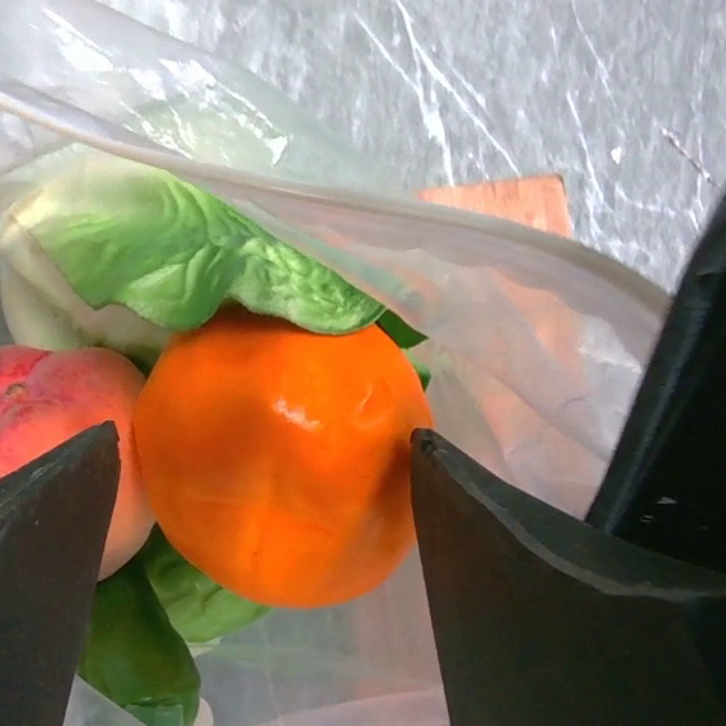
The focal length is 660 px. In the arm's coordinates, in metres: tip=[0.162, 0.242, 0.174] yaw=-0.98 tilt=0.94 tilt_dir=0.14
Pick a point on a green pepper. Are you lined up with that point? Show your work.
Green pepper: pixel (136, 666)
Going straight down, the gripper lands at: (257, 442)
Gap right in the image ≈ -0.017 m
Gap up in the image ≈ -0.066 m
Image right, in the arm's axes = (cos(yaw), sin(yaw)) = (cos(-0.98), sin(-0.98)) = (0.557, -0.830)
Image up, in the arm's axes = (-sin(yaw), cos(yaw)) = (0.830, 0.557)
Move = gap right × image right + gap up × image up = -0.017 × (0.557, -0.830) + (-0.066) × (0.830, 0.557) = (-0.064, -0.023) m
New position = tip + move = (0.162, 0.242) + (-0.064, -0.023) = (0.098, 0.219) m
Length of the move = √((-0.064)² + (-0.023)²) = 0.068 m
Lined up (within 0.02 m)? 0.068 ≥ 0.02, so no
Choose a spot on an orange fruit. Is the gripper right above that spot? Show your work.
Orange fruit: pixel (279, 409)
Going straight down, the gripper lands at: (257, 442)
Gap right in the image ≈ 0.004 m
Gap up in the image ≈ 0.007 m
Image right, in the arm's axes = (cos(yaw), sin(yaw)) = (cos(-0.98), sin(-0.98)) = (0.557, -0.830)
Image up, in the arm's axes = (-sin(yaw), cos(yaw)) = (0.830, 0.557)
Move = gap right × image right + gap up × image up = 0.004 × (0.557, -0.830) + 0.007 × (0.830, 0.557) = (0.008, 0.001) m
New position = tip + move = (0.162, 0.242) + (0.008, 0.001) = (0.170, 0.243) m
Length of the move = √(0.008² + 0.001²) = 0.008 m
Lined up (within 0.02 m)? 0.008 < 0.02, so yes
